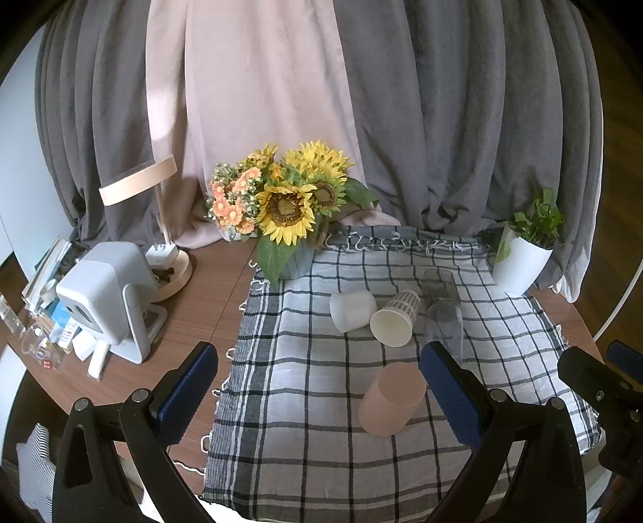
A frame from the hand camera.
How much is the distance from the point at (x=234, y=256) to the point at (x=469, y=407)?
1) 61 cm
2) 42 cm
1)
How much is the distance from the point at (x=431, y=185) to the point at (x=387, y=165)?
1) 28 cm
2) 18 cm
3) 12 cm
3)
How much is the distance from the point at (x=326, y=194) to the point at (x=238, y=473)?
1) 42 cm
2) 29 cm
3) 20 cm
4) 14 cm
1)
Is the point at (x=469, y=407) more distant from the camera than 4 cm?
1) Yes
2) No
1)
How far does the camera sit from the point at (x=238, y=473)?
1) 36 cm
2) 86 cm
3) 23 cm
4) 55 cm
3)
